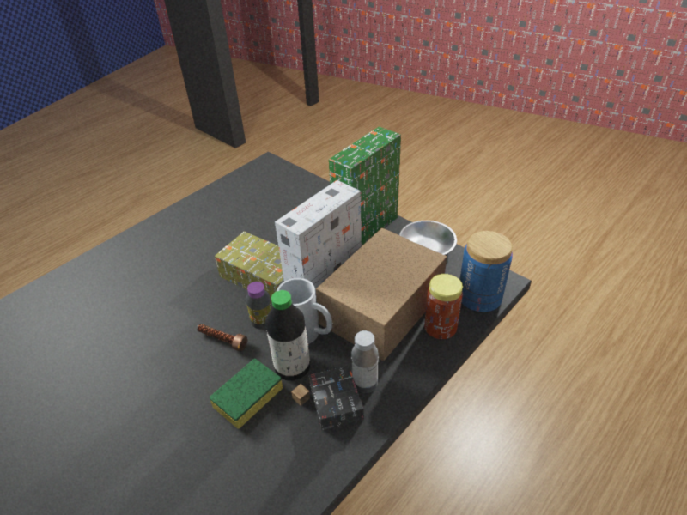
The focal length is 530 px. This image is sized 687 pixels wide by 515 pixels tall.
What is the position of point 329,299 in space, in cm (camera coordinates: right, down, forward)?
(-2.5, 7.4, 94.8)

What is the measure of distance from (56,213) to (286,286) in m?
2.038

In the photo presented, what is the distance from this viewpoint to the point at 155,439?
857mm

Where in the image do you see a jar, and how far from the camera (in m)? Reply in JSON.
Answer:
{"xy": [443, 306], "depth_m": 0.921}

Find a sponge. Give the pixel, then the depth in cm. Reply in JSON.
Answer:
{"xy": [246, 393], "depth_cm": 88.0}

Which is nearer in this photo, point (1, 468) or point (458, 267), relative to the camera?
point (1, 468)

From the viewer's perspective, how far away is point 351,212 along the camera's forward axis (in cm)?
99.3

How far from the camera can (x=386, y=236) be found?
1058 mm

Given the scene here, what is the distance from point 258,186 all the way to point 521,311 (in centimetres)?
113.5

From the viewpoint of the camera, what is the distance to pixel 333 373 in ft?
2.951

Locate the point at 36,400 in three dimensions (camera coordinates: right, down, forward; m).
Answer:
(-0.528, 0.246, 0.920)

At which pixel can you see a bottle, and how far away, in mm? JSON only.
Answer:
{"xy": [288, 337], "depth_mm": 853}

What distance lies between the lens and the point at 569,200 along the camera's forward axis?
2.472 metres

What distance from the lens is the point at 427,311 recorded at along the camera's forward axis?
962 millimetres

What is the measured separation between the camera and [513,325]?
1.932 meters

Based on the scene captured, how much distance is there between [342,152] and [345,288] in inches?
11.34

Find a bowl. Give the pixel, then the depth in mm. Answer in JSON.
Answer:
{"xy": [430, 235], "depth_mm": 1197}

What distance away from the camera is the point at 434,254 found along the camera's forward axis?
1.013 metres

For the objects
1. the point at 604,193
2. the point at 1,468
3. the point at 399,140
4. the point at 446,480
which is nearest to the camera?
the point at 1,468

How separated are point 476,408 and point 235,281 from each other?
3.168 ft

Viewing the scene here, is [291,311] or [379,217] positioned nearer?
[291,311]
